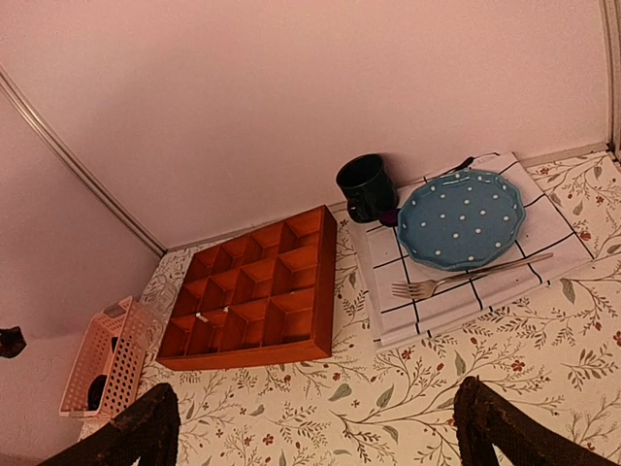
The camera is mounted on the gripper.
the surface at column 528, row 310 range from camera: 32.9 cm.
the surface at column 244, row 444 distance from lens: 39.3 cm.
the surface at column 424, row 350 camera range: 37.0 cm.
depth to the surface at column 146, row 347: 65.3 cm.
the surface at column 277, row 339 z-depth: 47.8 cm.
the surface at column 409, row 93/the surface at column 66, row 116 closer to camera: The surface at column 409, row 93.
